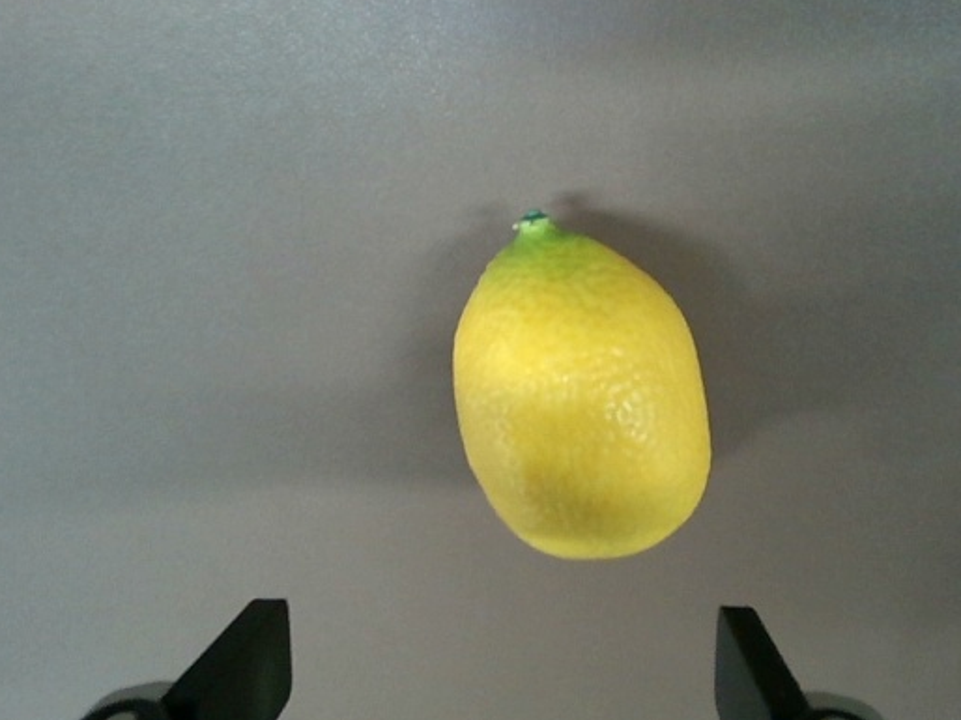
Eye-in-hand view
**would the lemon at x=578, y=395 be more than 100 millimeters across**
nope

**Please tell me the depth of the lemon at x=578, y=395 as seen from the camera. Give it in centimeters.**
15.8

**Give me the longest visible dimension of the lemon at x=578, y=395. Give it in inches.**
3.2

